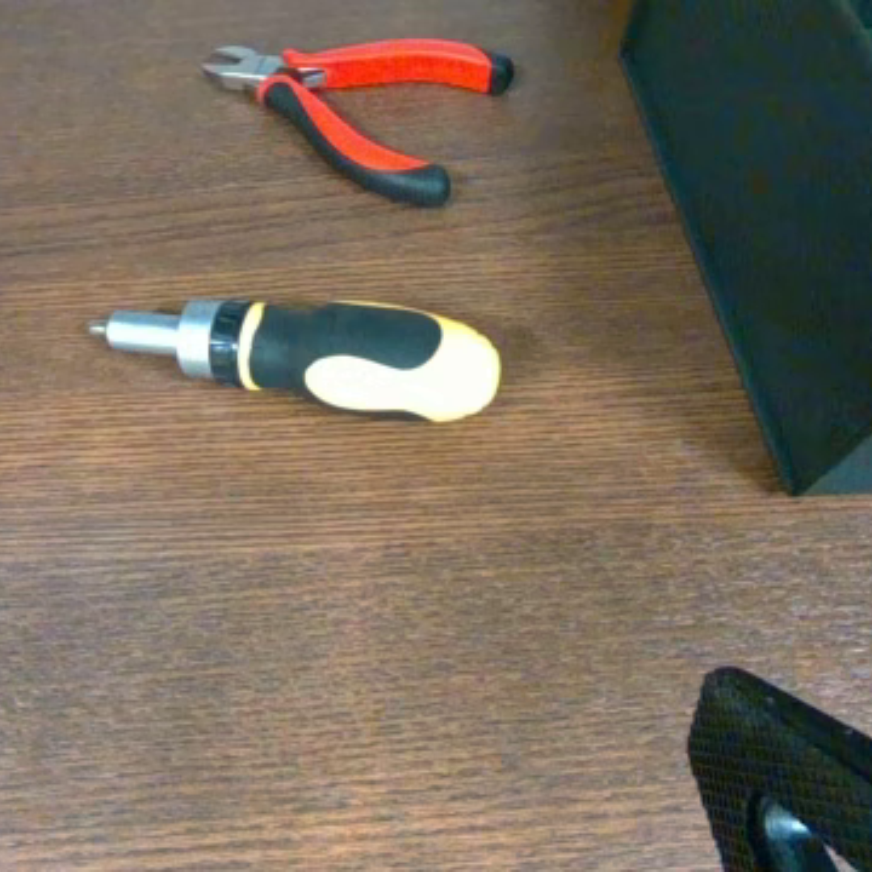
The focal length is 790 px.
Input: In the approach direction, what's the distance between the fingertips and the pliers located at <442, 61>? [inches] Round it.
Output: 9in.
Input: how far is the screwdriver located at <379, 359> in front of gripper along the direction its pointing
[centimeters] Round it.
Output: 11cm.
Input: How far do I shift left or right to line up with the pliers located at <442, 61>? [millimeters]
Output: Right by 40mm.
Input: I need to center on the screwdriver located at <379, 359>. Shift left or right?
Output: Right.
